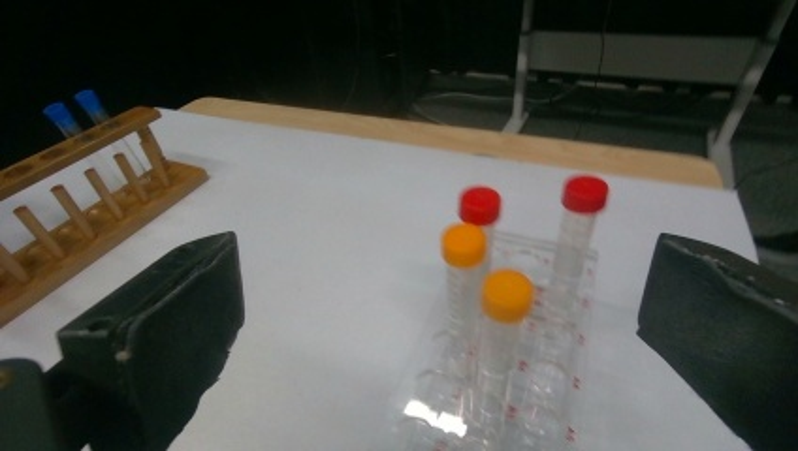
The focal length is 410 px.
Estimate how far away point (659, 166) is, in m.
0.46
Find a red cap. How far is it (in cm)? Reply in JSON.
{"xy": [480, 200], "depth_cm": 19.9}
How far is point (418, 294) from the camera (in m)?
0.32
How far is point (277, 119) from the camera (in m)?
0.64
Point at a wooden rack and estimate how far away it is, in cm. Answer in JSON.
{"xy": [64, 248], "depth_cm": 38.0}
